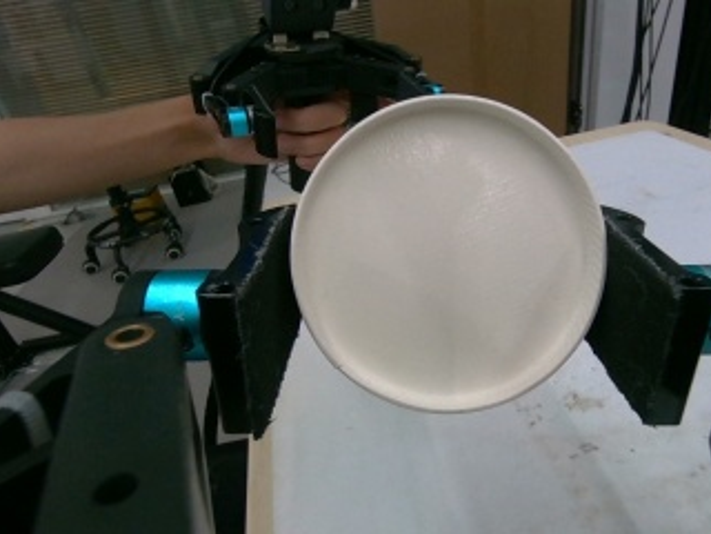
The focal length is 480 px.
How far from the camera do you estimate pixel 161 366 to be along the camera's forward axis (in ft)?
0.21

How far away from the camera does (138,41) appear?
7.480 ft

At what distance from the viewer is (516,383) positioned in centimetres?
8.7

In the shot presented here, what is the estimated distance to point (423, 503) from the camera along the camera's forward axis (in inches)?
9.16

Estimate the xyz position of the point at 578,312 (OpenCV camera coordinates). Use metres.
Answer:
(0.041, 0.008, 0.086)

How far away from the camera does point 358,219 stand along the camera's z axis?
0.304ft

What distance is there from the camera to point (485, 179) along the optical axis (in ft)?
0.30

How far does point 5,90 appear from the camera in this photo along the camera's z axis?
2270 mm

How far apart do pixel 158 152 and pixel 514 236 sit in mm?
368

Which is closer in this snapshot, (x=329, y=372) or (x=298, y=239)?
(x=298, y=239)

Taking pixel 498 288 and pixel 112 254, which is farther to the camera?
pixel 112 254

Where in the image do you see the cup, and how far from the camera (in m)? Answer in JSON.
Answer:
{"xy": [449, 252], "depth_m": 0.091}

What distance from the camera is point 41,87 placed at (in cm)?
229.4

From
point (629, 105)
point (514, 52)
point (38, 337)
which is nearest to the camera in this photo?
point (629, 105)

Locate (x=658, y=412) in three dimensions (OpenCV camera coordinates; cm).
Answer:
(5.0, 2.4, 7.6)

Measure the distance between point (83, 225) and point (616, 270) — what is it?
303.2cm

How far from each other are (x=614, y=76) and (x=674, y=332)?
7.672 ft

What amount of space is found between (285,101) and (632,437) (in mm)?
279
